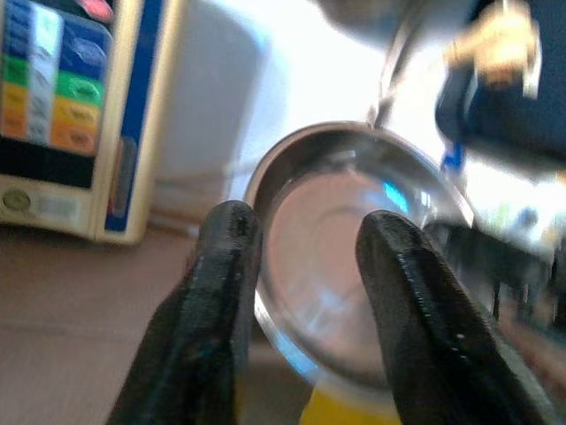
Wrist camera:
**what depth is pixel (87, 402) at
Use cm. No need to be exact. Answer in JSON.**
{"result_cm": 20}

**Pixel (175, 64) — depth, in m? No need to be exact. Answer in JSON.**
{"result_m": 0.31}

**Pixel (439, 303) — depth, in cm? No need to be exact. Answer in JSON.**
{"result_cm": 6}

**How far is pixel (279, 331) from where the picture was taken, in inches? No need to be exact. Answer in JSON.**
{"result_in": 7}

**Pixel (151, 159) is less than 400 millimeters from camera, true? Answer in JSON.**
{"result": true}

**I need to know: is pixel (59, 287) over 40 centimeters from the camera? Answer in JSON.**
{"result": false}

